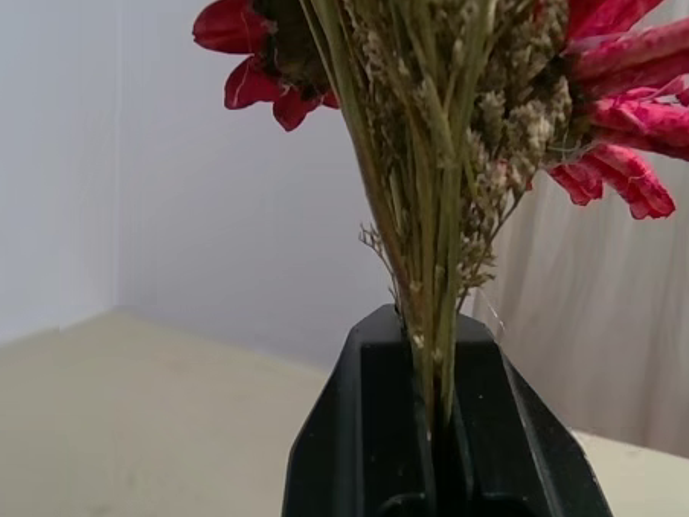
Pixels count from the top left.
**Question:** Could you check which is nearer to the camera, the surface at (581, 336) or the surface at (377, 66)?
**Answer:** The surface at (377, 66).

**Question:** Taking the surface at (500, 145) as the closer one, how much farther is the surface at (154, 221)? Report lengths in millimeters.
**Answer:** Approx. 761 millimetres.

**Question:** Camera-to-surface at (544, 63) range? Report lengths in millimeters.
**Answer:** Approx. 79 millimetres.

**Question:** how far between the surface at (285, 362) and the surface at (544, 63)
Report lengths in millimeters.
**Answer:** Approx. 672 millimetres.

**Question:** Looking at this photo, would you say the surface at (285, 362) is nearer to the camera than the surface at (569, 2)? Reply YES or NO.
**Answer:** NO.

**Question:** distance from the surface at (581, 336) to the surface at (569, 2)? Report lengths in millimeters.
**Answer:** Approx. 1045 millimetres.

**Question:** how far between the surface at (377, 66) and the surface at (500, 145)
Report lengths in millimeters.
**Answer:** Approx. 18 millimetres.

